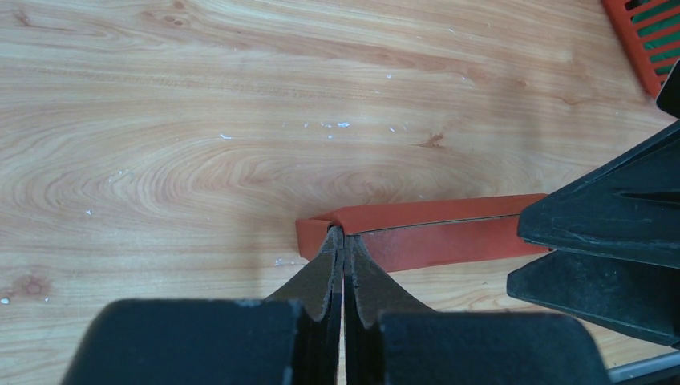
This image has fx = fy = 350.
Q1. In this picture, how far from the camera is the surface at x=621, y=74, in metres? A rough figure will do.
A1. I'd estimate 0.36 m.

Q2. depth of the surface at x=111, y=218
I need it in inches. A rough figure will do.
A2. About 8 in from the camera.

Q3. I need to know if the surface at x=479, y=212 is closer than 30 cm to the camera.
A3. Yes

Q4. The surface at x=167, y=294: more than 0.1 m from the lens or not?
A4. Yes

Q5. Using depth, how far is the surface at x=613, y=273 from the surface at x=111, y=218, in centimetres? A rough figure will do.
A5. Somewhere around 28 cm.

